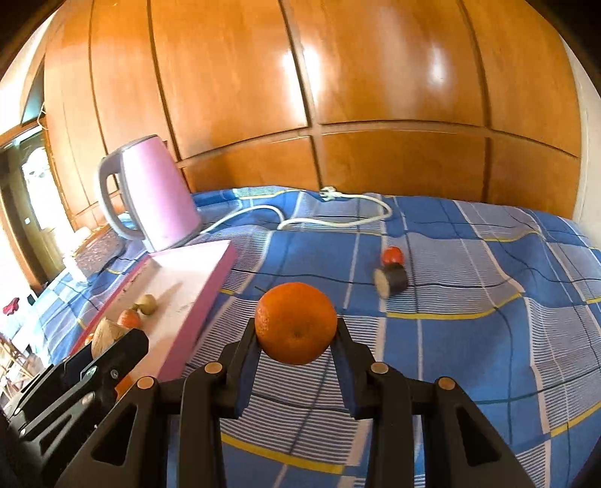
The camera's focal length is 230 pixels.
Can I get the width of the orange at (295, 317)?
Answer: approximately 3.7 cm
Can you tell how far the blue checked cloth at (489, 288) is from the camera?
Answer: approximately 20.2 cm
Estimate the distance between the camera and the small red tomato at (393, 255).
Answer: approximately 26.1 cm
